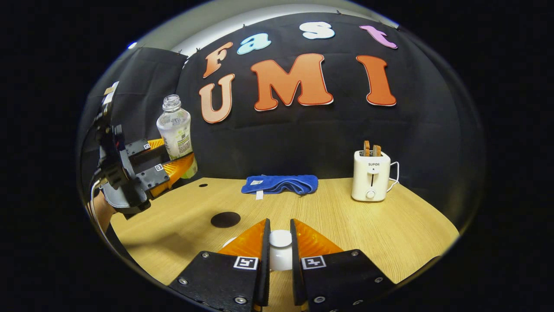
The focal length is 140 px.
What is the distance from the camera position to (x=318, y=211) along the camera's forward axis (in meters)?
0.383

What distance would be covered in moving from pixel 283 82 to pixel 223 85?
368mm

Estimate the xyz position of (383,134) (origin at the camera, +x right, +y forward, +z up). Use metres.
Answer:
(0.455, 0.460, 0.125)

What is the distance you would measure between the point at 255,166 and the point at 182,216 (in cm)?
45.6

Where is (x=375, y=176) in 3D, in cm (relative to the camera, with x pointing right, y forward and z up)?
(28.5, 33.3, -5.5)

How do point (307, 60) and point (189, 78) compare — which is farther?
point (189, 78)

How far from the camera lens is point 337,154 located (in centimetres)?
57.5

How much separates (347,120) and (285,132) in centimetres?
28.7

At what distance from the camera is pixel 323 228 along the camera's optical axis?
0.957ft

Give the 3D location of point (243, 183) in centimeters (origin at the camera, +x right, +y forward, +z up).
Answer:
(-18.4, 71.1, -14.4)

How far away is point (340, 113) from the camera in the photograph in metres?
0.511

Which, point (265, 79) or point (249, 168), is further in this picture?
point (249, 168)

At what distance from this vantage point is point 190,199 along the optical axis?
517 mm

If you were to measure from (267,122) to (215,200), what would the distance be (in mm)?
462

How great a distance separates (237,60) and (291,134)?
619 mm

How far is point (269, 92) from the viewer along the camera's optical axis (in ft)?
1.934

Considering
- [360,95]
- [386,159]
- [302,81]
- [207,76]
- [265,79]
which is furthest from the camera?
[207,76]

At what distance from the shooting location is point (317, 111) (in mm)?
541

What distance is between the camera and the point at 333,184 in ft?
1.874

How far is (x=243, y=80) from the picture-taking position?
0.612 metres

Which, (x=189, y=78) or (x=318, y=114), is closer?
(x=318, y=114)

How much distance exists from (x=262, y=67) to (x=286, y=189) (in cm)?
69.3

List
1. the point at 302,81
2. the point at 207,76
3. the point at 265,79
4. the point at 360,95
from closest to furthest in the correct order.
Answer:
the point at 360,95 → the point at 302,81 → the point at 265,79 → the point at 207,76
